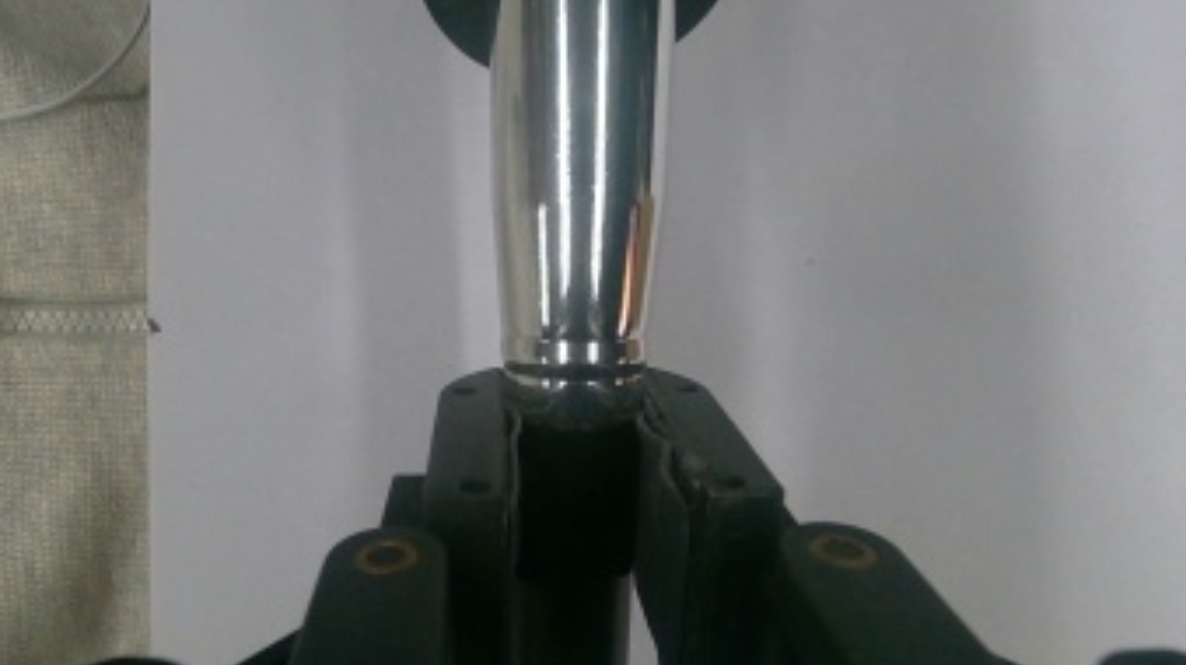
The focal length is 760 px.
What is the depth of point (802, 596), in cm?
6.4
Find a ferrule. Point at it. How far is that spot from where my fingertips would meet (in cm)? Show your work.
Where the fingertips would meet: at (562, 425), depth ~ 11.2 cm
Ferrule: at (575, 190), depth ~ 8.0 cm
Ahead = object depth - fingertip depth = 8.0 - 11.2 = -3.2 cm
Right of the fingertips ~ -0.1 cm
Down from the fingertips ~ -2.7 cm
Straight-line distance = sqrt(ahead**2 + right**2 + down**2) = sqrt((-3.2)**2 + (-0.1)**2 + (-2.7)**2) = 4.2 cm
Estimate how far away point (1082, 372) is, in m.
0.151
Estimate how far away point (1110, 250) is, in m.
0.152
